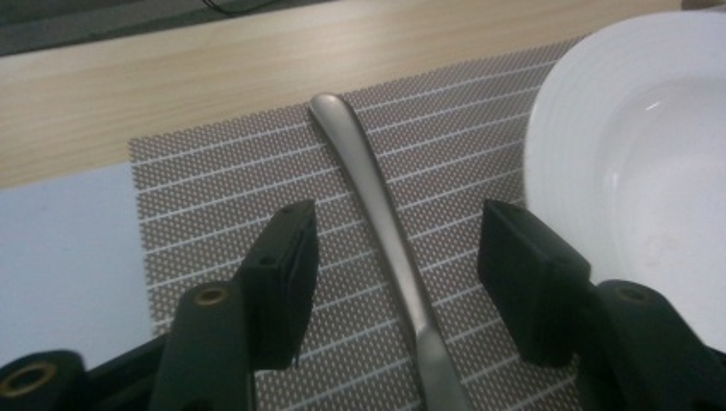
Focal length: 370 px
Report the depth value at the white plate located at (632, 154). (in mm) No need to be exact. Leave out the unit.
147
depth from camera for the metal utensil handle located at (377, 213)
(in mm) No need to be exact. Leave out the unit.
140
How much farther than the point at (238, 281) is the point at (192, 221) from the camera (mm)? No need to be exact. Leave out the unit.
60
